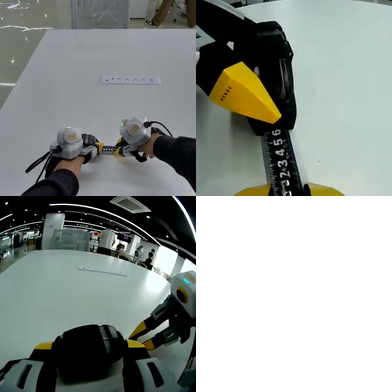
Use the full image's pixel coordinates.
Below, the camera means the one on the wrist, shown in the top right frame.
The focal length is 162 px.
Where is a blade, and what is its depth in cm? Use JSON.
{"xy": [280, 158], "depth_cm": 12.4}
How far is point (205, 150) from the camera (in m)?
0.147
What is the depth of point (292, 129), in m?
0.146
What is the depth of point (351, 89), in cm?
18.5
